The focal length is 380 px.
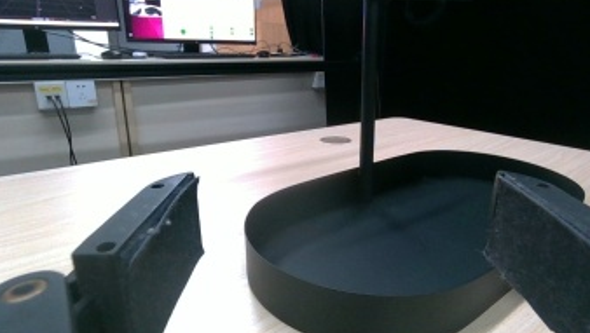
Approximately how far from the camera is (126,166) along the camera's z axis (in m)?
0.461

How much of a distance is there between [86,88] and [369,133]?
121.3cm

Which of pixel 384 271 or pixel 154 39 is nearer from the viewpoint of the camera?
pixel 384 271

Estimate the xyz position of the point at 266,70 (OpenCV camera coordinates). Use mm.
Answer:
(-112, -376, 1493)

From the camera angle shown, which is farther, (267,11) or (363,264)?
(267,11)

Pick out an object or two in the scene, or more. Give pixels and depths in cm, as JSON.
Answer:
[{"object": "post", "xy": [365, 91], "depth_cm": 31.0}]

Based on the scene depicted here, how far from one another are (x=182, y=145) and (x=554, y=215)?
152.2 centimetres

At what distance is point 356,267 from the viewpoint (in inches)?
9.44

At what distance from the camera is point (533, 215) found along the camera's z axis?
7.9cm

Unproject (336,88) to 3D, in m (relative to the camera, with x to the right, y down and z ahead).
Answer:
(0.180, -0.344, 1.660)

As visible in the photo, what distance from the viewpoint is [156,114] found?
1.425m

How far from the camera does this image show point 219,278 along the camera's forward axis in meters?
0.235

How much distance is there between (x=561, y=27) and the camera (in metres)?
0.854

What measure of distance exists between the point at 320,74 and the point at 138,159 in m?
1.381

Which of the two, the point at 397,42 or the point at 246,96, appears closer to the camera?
the point at 397,42

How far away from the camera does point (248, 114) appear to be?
1.627m

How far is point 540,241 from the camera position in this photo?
0.076m
